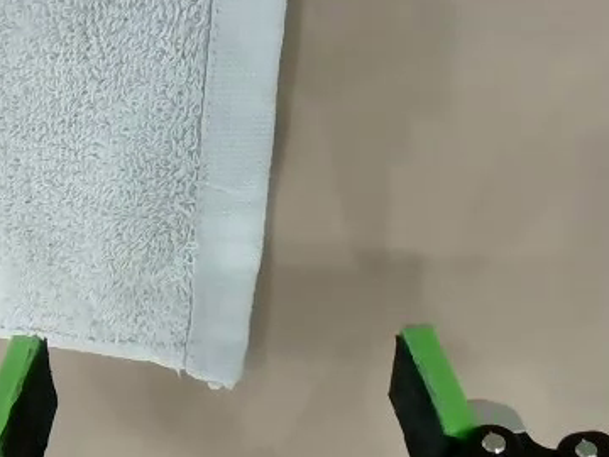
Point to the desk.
(528, 99)
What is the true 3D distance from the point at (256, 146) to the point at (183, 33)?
0.033 meters
